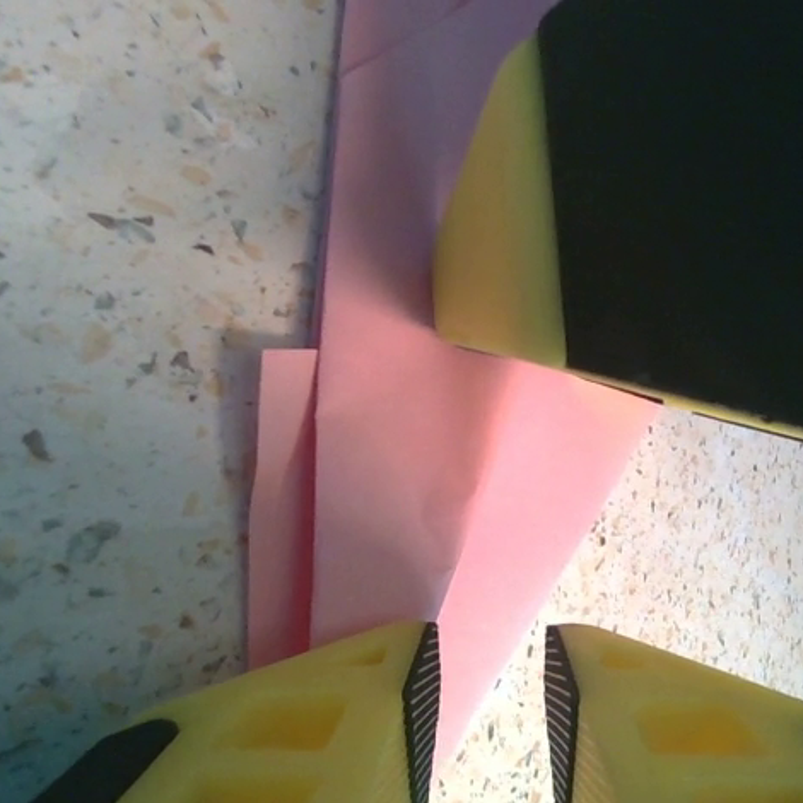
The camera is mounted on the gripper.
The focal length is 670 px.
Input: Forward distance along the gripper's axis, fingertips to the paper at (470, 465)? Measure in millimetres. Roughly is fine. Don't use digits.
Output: Thirty-one millimetres.
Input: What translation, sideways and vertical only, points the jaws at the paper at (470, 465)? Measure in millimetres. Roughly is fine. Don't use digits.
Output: Four millimetres left, then twelve millimetres up.
